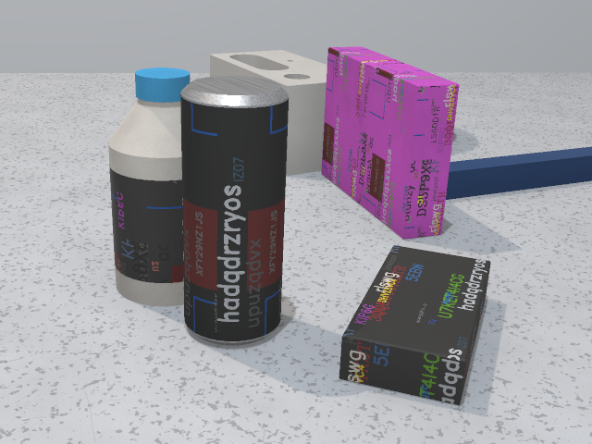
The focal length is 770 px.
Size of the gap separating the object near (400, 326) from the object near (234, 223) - 4.3 centimeters
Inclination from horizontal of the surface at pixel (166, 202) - 90 deg
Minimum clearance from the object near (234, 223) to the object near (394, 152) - 14.4 centimeters
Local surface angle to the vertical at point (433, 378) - 0 deg
